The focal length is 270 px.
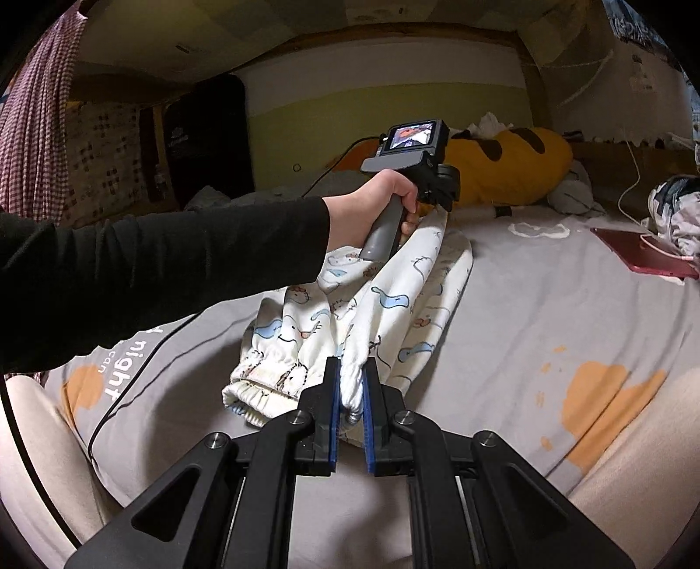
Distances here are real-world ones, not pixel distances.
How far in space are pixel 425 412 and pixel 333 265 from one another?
257mm

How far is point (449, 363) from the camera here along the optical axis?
0.607 ft

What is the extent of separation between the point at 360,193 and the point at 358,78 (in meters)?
1.127

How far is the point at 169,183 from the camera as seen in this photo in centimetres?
112.9

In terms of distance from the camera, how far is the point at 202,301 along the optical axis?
0.185 m

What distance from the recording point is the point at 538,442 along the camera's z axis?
4.40 inches

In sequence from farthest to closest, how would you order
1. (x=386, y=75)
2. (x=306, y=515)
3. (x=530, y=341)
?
(x=386, y=75), (x=530, y=341), (x=306, y=515)

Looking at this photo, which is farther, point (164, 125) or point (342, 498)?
point (164, 125)

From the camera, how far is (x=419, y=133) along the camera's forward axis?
0.290m

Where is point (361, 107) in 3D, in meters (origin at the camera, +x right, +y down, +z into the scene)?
(0.050, -0.851, 1.006)

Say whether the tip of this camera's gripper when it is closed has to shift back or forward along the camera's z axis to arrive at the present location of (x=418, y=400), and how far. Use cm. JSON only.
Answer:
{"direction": "forward", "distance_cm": 3.6}

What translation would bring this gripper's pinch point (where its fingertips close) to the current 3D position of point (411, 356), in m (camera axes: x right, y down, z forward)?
(0.042, 0.007, 0.056)

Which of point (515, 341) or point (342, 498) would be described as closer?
point (342, 498)

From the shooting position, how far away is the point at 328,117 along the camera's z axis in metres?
1.035

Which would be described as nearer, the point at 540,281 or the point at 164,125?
the point at 540,281

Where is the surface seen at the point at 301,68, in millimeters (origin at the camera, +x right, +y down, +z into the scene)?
(-227, -1065, 912)

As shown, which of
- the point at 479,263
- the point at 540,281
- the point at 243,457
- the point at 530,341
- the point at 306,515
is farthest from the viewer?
the point at 479,263

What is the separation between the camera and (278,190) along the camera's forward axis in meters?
0.950

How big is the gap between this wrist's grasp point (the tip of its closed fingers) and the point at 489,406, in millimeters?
97

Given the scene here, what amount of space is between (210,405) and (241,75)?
4.745 feet

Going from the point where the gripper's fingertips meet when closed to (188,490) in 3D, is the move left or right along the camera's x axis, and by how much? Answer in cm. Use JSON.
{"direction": "left", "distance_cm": 4.3}

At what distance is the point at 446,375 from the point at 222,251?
18.4 centimetres

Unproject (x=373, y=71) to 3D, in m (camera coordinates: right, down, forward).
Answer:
(0.107, -1.031, 0.914)

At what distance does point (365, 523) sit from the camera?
100mm

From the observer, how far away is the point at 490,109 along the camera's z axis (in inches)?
36.81

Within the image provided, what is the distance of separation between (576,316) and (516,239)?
9.57 inches

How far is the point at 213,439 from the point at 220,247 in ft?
0.483
